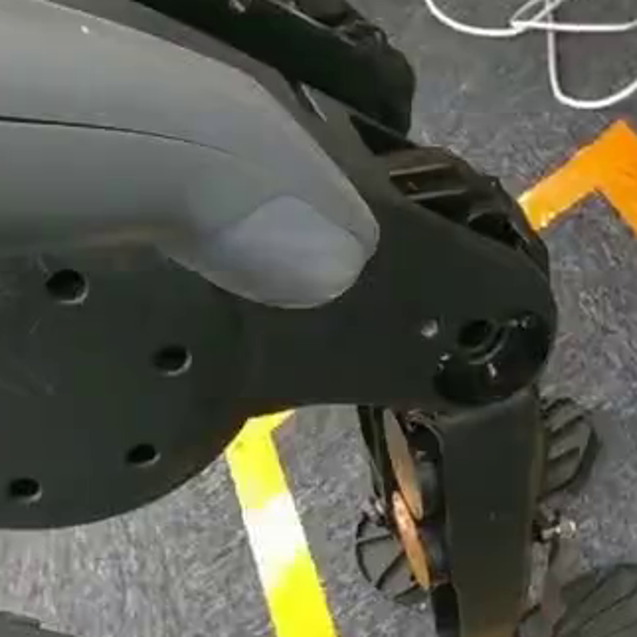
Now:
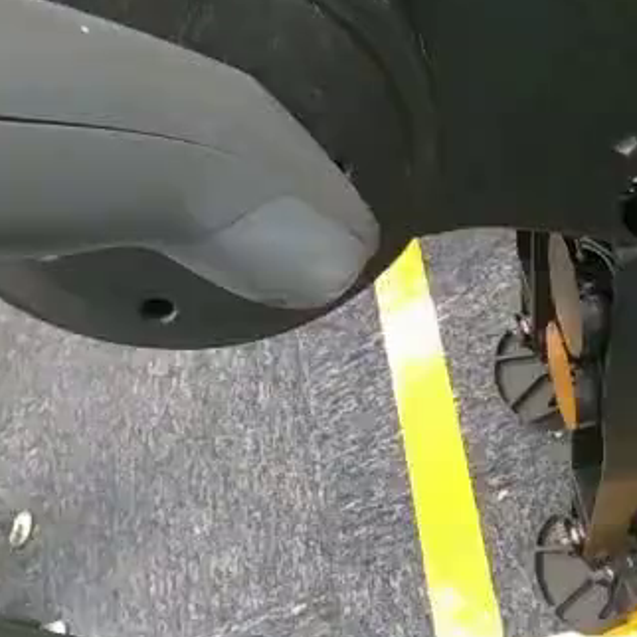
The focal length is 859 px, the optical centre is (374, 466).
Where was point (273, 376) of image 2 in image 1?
[141, 583]
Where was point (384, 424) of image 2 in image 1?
[255, 617]
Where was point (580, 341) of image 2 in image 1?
[421, 503]
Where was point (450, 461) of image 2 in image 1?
out of view
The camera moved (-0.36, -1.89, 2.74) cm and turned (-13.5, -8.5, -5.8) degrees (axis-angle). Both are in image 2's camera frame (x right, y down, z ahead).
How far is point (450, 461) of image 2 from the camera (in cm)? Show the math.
Same point in image 1: out of view, so can't triangulate
Depth by eye ≈ 83.4 cm
